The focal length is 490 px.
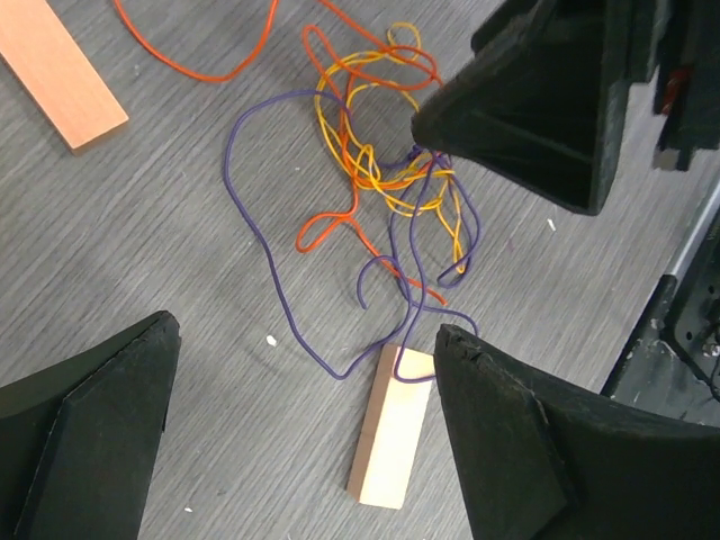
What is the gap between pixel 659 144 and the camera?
0.161 metres

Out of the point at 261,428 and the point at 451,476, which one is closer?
the point at 261,428

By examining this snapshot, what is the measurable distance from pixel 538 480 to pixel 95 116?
0.190m

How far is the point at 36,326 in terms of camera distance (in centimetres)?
17.9

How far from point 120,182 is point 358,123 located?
11.8 centimetres

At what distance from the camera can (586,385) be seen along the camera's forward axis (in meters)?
0.313

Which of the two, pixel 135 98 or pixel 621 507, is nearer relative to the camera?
pixel 621 507

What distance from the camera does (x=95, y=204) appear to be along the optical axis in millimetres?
190

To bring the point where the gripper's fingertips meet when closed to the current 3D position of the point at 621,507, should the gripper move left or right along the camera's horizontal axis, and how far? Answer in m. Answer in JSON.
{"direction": "right", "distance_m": 0.050}

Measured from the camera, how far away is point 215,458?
20.8 cm

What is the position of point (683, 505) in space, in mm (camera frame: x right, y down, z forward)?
(36, 26, 57)

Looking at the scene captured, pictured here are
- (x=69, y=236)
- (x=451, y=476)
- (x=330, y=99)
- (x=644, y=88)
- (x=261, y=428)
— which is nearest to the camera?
(x=69, y=236)

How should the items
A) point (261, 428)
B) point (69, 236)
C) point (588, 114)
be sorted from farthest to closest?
point (261, 428) > point (69, 236) > point (588, 114)

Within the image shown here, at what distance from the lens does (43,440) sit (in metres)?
0.070

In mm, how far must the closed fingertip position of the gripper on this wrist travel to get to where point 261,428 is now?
93

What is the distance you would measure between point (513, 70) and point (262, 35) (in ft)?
0.418

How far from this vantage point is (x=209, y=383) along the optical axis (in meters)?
0.209

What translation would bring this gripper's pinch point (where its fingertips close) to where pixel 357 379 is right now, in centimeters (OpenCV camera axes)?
(1.5, 3.6, 9.3)

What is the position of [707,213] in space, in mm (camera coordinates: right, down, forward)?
(252, -42, 377)

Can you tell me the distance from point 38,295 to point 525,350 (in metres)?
0.252

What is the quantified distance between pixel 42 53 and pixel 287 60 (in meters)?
0.105

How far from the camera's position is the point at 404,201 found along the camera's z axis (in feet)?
0.847

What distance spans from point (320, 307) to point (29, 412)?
0.548 feet

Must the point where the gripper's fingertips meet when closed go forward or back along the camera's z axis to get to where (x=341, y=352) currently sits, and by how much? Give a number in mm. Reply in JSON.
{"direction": "forward", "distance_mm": 90}

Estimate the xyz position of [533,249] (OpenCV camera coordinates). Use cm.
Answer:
(10.2, -1.2, 29.8)

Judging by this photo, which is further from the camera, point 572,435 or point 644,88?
point 644,88

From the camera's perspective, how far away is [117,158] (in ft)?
0.639
